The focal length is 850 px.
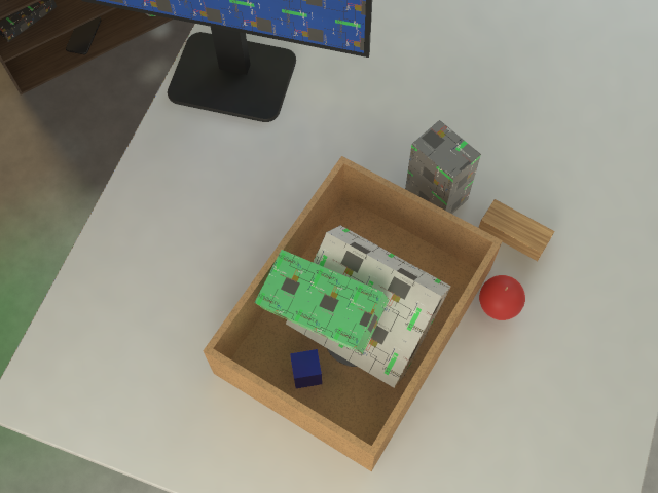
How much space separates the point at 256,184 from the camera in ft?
5.054

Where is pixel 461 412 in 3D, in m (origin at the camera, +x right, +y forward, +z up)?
(0.211, 1.361, -0.265)

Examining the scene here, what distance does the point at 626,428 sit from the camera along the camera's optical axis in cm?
134.7

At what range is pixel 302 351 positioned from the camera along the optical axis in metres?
1.342

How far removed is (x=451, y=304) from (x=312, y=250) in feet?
0.845

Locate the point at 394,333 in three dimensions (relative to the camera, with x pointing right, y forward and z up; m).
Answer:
(0.100, 1.306, -0.133)

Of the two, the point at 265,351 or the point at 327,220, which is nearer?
the point at 265,351

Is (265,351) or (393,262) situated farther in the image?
(265,351)

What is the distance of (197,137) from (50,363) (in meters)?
0.485

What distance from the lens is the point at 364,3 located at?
1351 millimetres

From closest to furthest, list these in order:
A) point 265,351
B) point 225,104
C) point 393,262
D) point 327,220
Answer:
point 393,262, point 265,351, point 327,220, point 225,104

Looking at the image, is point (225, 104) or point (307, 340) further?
point (225, 104)

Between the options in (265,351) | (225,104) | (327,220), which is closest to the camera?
(265,351)

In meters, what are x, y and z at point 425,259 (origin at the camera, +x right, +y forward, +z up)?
(0.166, 1.471, -0.022)

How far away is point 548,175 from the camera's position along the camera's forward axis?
1.542 m

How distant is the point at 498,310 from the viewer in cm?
137.7

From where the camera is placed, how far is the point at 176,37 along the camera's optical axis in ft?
9.123

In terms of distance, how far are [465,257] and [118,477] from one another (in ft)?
3.982

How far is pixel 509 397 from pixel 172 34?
6.162ft

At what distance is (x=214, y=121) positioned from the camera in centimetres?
159.8

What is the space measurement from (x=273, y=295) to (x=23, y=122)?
1.658 m

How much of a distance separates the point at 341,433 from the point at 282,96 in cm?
68.1

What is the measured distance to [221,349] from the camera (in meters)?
1.327
